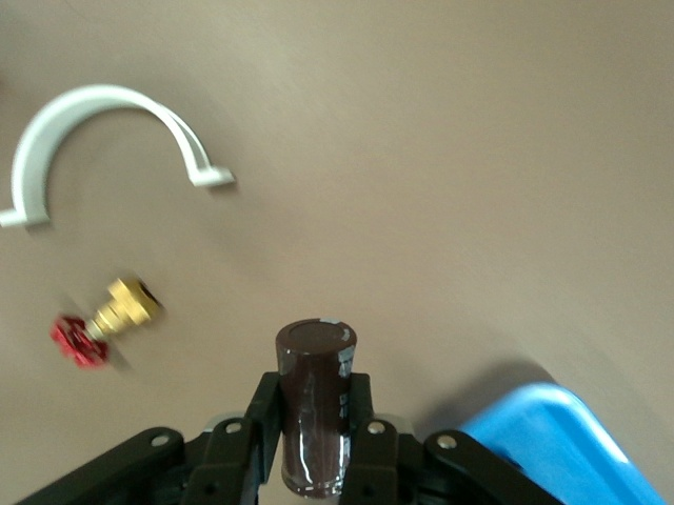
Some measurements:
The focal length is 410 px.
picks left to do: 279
1. depth of the spot at (x=44, y=96)
Give it in inches. Format: JSON
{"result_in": 13.7}
2. Distance of the red-and-brass valve at (x=103, y=320) from the lens in inches? Format: JSON
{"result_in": 13.1}
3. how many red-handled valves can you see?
There is one red-handled valve.
4. Of the two, the spot at (x=370, y=405) and the white clamp at (x=103, y=98), which one is farther back? Format: JSON
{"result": "white clamp at (x=103, y=98)"}
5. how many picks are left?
279 picks
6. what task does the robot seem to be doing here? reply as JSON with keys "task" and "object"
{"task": "pick and place", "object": "dark brown cylinder"}
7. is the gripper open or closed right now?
The gripper is closed around an object.
